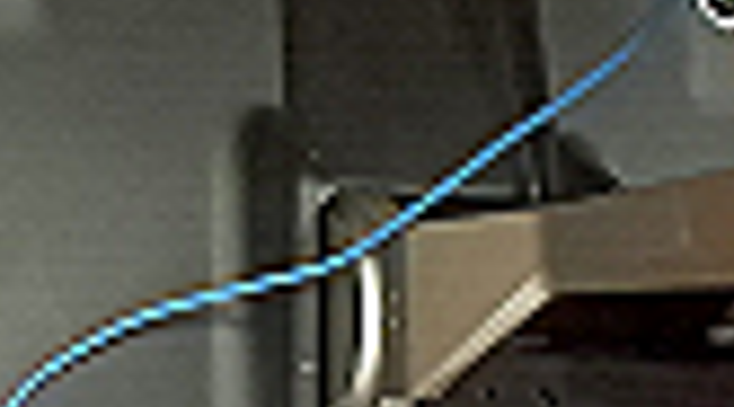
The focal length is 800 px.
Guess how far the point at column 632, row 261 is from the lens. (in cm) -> 25.2cm
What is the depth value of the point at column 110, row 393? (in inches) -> 14.9in
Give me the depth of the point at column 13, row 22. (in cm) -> 40.7cm
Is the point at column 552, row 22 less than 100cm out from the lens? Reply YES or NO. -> YES
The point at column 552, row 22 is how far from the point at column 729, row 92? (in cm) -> 16.6cm
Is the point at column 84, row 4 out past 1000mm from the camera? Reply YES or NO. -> NO
